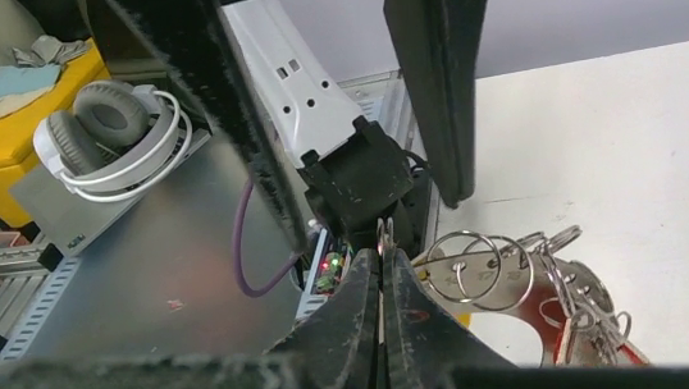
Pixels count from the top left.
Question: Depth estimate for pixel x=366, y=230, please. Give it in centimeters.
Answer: 46 cm

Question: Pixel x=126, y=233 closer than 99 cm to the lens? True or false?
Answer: True

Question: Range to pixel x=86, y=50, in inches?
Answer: 103 in

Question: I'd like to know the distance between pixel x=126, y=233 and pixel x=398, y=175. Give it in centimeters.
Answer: 43 cm

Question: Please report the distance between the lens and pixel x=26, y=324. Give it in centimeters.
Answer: 68 cm

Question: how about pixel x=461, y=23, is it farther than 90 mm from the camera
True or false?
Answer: True

